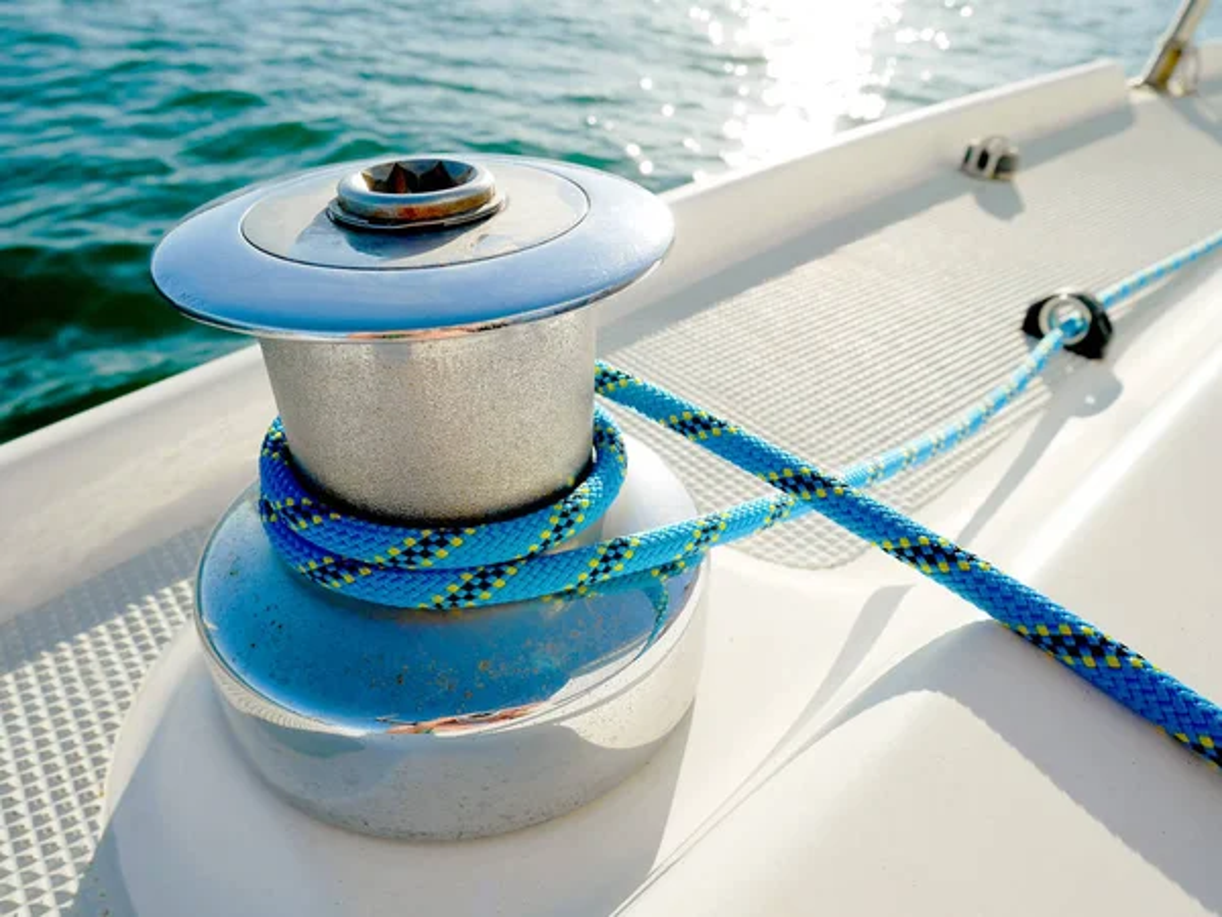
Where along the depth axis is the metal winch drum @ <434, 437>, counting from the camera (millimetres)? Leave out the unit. 275
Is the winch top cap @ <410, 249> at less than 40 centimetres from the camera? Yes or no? Yes
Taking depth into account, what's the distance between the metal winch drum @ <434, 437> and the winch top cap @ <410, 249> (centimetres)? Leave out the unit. 4.0
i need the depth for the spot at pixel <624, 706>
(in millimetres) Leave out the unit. 297
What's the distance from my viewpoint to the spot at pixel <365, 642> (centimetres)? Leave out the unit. 28.9
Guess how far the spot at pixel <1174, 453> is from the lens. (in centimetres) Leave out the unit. 33.4
